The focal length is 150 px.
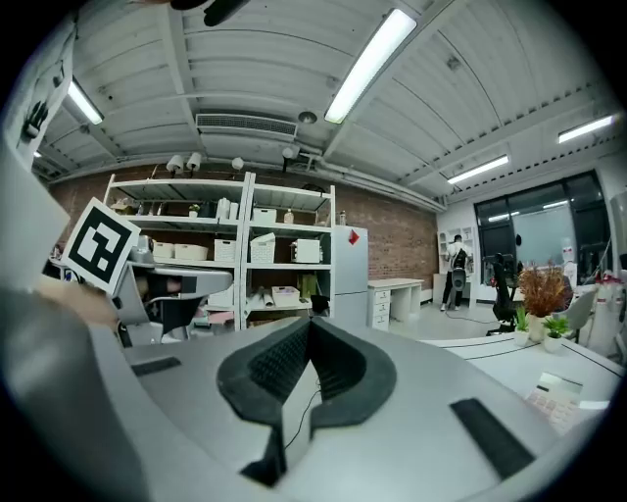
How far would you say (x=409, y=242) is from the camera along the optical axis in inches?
117.85

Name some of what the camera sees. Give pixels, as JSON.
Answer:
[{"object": "calculator", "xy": [554, 394]}]

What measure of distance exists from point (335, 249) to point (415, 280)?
170.5 cm

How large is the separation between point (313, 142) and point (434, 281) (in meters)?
4.071

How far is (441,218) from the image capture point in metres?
3.366

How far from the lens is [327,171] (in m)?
2.188

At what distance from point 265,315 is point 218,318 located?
29.68 inches

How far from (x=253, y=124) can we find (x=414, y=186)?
353.7cm

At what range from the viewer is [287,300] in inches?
53.77

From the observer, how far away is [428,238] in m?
3.257

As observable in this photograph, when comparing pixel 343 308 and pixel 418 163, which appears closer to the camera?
pixel 343 308

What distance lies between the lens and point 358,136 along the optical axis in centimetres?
185.3

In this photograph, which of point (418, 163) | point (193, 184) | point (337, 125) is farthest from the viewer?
point (418, 163)

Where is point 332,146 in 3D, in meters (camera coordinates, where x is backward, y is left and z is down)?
(-1.864, -0.278, -1.377)

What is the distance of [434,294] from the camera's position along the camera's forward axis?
9.701 feet

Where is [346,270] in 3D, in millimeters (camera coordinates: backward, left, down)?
(-1716, -396, 312)

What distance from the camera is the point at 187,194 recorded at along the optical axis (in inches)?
59.37

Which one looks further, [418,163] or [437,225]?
[437,225]
